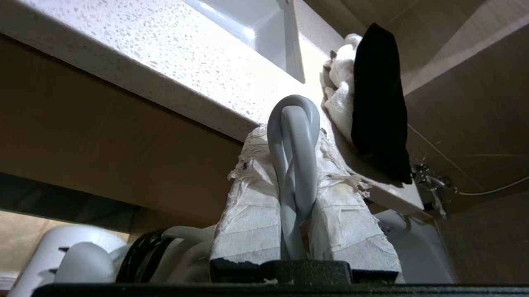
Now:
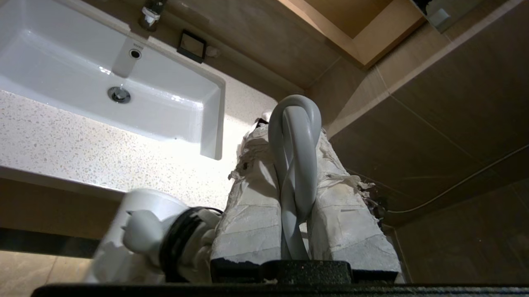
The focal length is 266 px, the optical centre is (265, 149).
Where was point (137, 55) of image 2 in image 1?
out of view
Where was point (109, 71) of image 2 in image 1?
out of view
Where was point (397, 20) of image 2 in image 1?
out of view
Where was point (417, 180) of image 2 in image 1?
[497, 157]
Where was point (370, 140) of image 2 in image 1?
[473, 92]
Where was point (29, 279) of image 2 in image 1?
[9, 248]
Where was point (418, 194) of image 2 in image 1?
[487, 177]
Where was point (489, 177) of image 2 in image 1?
out of view
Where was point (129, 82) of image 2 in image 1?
out of view
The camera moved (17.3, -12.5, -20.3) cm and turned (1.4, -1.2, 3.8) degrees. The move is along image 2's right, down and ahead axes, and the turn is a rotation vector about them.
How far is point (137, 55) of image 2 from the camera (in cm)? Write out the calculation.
In image 1: out of view, so can't triangulate
Depth by eye: about 73.8 cm
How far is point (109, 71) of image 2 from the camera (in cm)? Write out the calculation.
In image 1: out of view, so can't triangulate
Depth by eye: about 75.6 cm
